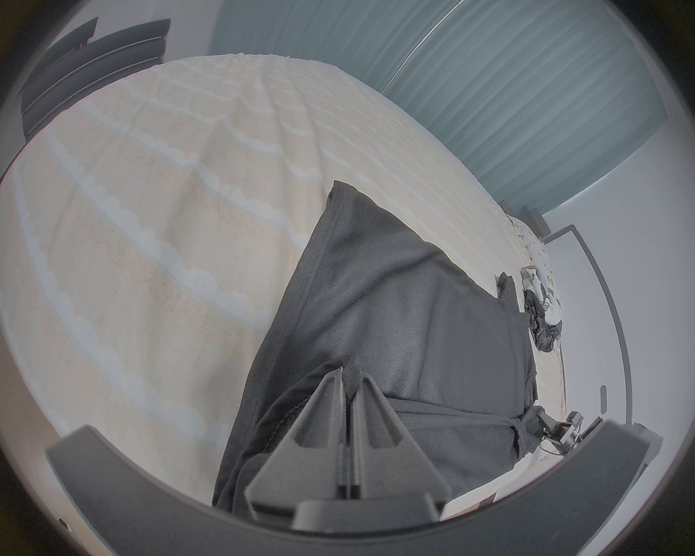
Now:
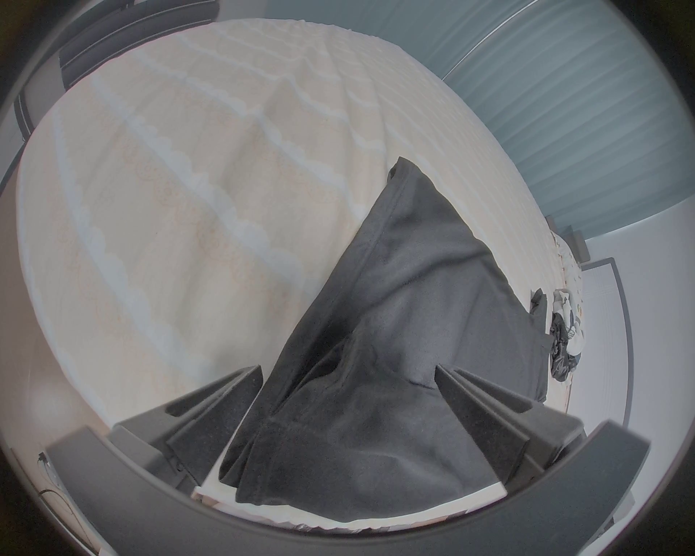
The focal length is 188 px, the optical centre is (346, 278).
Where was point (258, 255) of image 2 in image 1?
[209, 300]
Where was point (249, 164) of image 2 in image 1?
[191, 214]
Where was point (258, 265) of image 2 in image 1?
[211, 310]
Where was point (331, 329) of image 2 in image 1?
[287, 358]
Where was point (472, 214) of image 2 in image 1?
[419, 219]
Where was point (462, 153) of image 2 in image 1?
[403, 162]
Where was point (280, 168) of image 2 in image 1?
[220, 213]
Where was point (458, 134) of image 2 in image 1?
[398, 144]
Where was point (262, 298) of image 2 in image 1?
[218, 340]
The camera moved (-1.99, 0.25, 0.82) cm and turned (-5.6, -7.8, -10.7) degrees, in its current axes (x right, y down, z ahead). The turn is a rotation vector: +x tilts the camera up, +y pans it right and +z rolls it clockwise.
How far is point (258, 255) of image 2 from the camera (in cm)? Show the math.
Match in image 1: (209, 300)
Lens distortion: too large to triangulate
Depth ≈ 10.5 cm
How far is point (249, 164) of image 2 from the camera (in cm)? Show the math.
Match in image 1: (191, 214)
Lens distortion: too large to triangulate
Depth ≈ 11.2 cm
